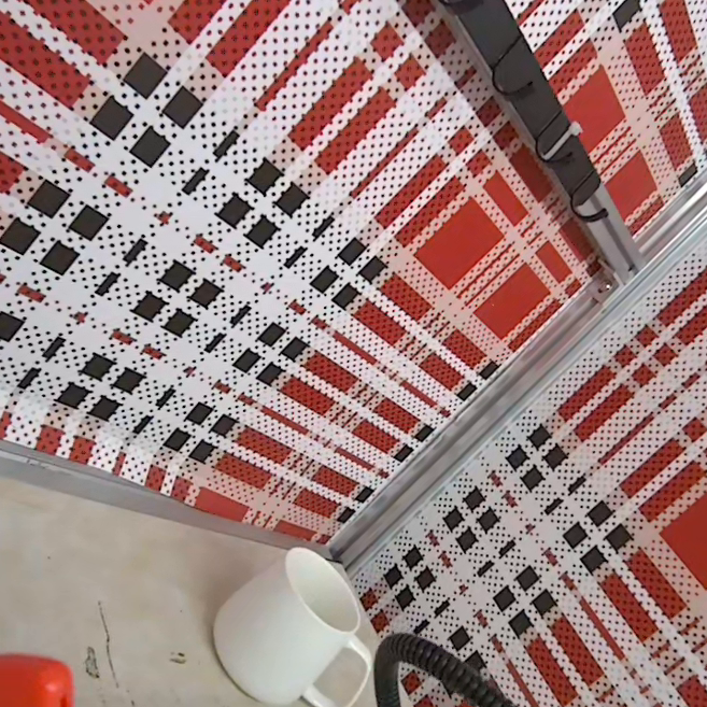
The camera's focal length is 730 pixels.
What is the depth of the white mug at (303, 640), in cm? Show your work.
Real span ≈ 11.2 cm
Opposite edges: (241, 688), (357, 600)
Apparent span = √((357 − 241)² + (688 − 600)²) = 146 px
Distance = focal length × real span ÷ apparent span = 730 × 11.2 ÷ 146 = 56.0 cm
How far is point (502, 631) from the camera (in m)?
0.787
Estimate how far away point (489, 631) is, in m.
0.795
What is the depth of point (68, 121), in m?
0.453
